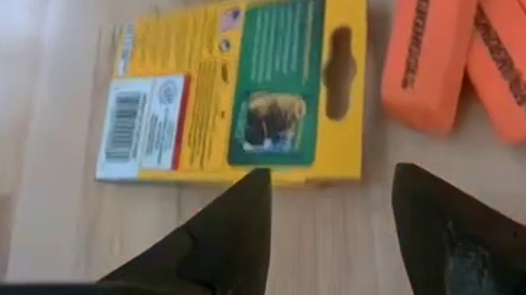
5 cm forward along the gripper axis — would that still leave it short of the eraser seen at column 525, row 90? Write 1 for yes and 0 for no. 0
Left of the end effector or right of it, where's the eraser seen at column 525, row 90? right
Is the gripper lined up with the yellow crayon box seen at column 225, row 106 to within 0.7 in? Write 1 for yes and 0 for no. 0
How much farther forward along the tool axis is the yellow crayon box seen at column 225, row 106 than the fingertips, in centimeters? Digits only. 7
